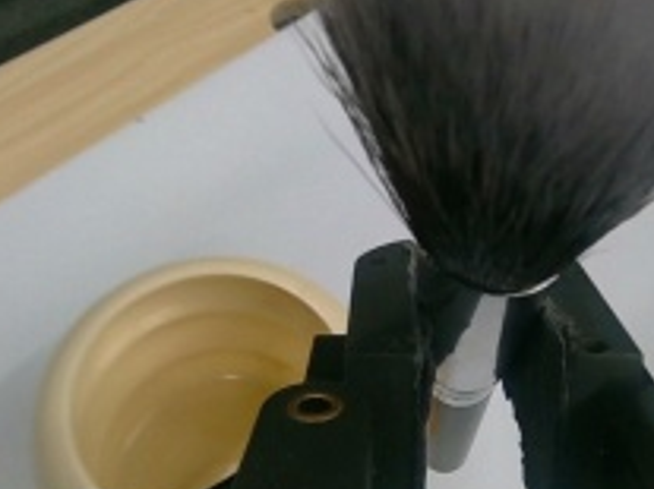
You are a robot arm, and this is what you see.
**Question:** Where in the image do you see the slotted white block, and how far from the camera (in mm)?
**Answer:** not in the image

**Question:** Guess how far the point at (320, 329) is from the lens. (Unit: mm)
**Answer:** 217 mm

